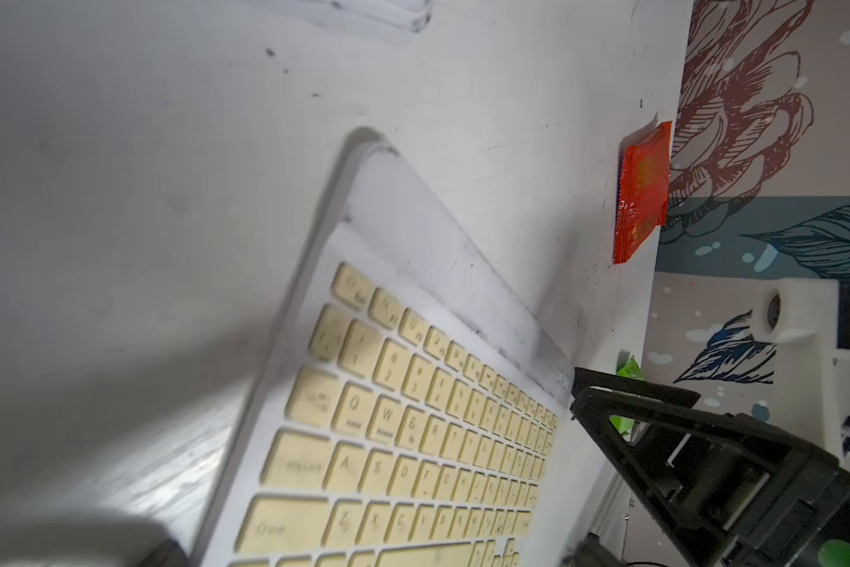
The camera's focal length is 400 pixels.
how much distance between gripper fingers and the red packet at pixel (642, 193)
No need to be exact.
34 cm
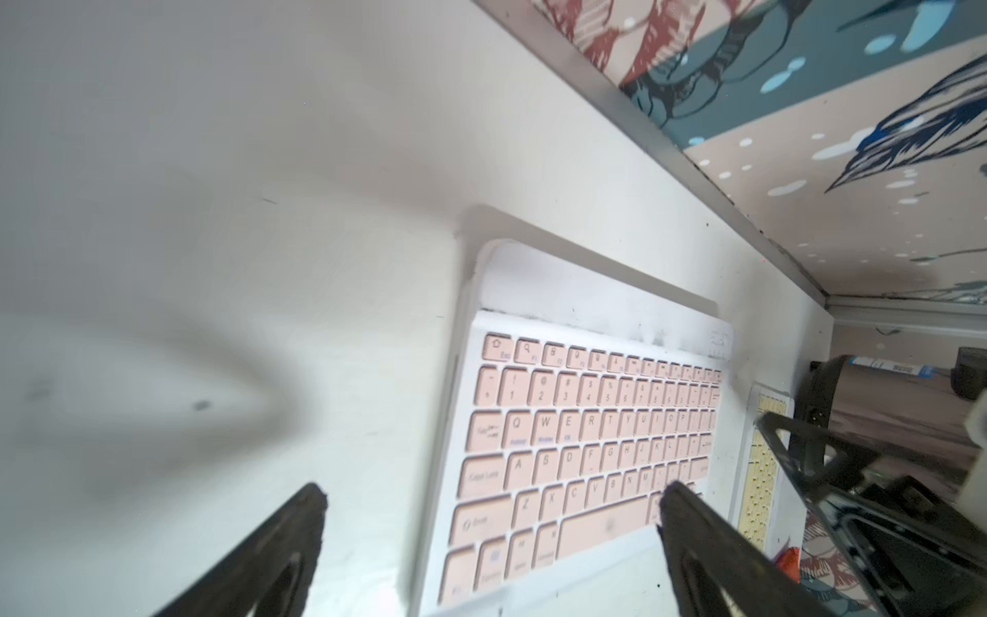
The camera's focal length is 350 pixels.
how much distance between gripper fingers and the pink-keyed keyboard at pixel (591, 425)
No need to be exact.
10 cm
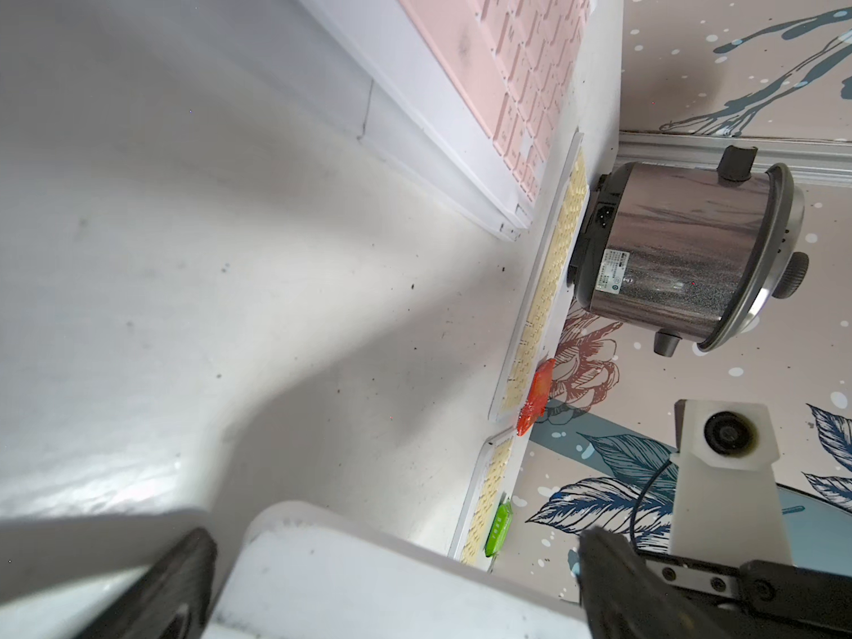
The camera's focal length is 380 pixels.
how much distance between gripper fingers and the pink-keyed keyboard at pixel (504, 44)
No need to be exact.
15 cm
